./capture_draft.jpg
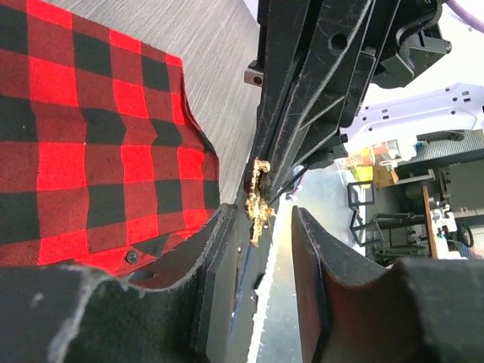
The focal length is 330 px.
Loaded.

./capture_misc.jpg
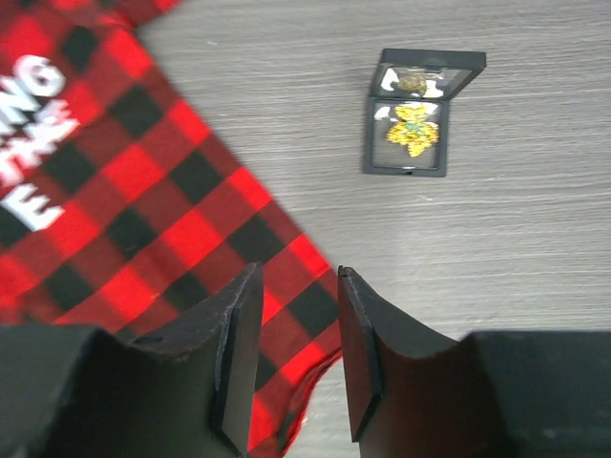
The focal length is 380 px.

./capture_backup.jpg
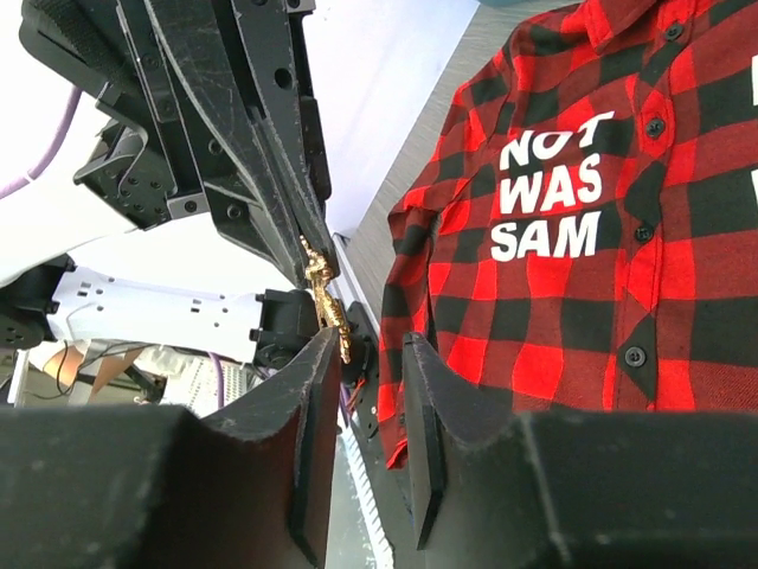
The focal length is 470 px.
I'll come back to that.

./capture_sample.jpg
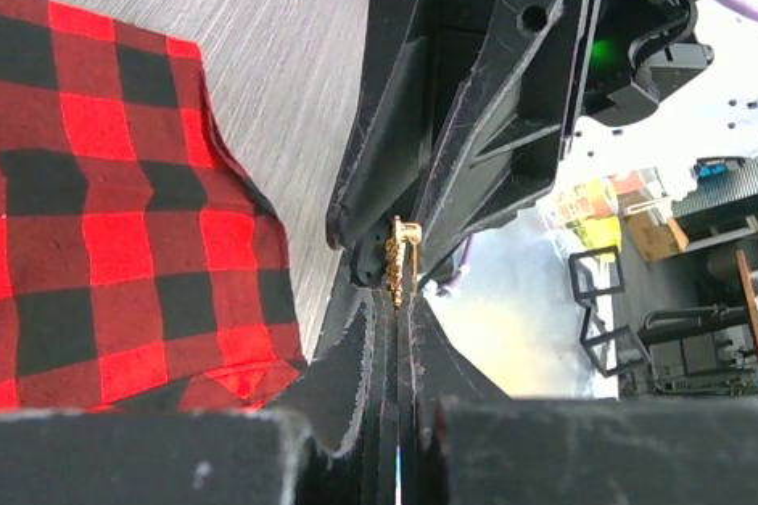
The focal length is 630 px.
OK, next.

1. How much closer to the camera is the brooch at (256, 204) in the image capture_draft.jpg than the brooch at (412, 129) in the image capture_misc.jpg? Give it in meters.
0.162
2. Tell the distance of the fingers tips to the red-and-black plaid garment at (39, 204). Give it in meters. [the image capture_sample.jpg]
0.248
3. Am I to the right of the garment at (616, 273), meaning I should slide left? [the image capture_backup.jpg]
No.
